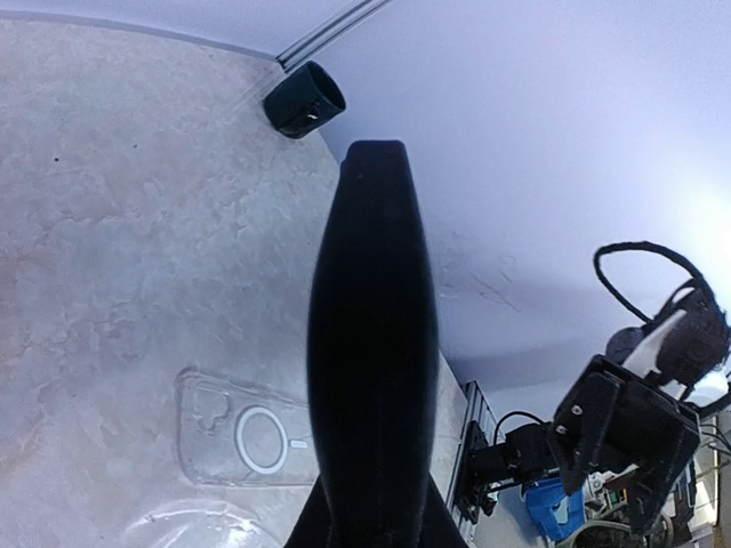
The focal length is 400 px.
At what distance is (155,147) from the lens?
0.321 m

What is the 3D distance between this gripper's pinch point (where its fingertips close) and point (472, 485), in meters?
0.563

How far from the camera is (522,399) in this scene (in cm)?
76.8

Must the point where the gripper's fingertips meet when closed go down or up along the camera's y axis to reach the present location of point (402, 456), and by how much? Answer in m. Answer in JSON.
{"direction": "up", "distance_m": 0.027}

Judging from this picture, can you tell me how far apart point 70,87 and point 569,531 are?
3.859ft

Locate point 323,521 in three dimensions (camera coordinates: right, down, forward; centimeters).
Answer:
(-0.8, 4.8, 6.8)

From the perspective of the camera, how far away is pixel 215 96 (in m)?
0.430

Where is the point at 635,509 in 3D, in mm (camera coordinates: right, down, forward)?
(172, 150, 187)

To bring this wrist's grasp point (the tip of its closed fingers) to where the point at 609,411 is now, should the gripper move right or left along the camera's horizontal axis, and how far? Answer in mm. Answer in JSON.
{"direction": "right", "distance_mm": 159}

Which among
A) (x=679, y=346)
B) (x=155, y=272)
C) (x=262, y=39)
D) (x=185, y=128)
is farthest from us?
(x=262, y=39)

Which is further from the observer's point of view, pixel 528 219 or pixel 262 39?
pixel 528 219

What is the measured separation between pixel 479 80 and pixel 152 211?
0.559 meters

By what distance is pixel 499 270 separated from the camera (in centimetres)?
70.7

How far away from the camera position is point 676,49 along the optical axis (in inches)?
18.48

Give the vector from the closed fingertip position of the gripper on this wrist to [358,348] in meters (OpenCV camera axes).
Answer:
(-0.002, -0.042, -0.046)

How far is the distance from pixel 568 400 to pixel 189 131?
1.371 ft

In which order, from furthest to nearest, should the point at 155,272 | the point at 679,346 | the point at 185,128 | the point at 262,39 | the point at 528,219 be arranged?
the point at 528,219 → the point at 262,39 → the point at 185,128 → the point at 155,272 → the point at 679,346

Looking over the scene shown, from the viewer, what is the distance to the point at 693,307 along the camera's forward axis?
189 millimetres

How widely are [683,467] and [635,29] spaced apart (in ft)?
2.191

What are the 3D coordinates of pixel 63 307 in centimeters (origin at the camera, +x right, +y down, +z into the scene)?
(-18.9, 2.1, 20.1)

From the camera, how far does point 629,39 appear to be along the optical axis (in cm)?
49.7

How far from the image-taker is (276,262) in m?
0.413

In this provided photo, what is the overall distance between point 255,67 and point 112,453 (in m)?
0.552

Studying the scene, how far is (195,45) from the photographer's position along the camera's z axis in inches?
17.03

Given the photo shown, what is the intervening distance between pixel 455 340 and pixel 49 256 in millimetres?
701

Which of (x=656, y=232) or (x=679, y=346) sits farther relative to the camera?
(x=656, y=232)

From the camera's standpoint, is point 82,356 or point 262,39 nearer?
point 82,356
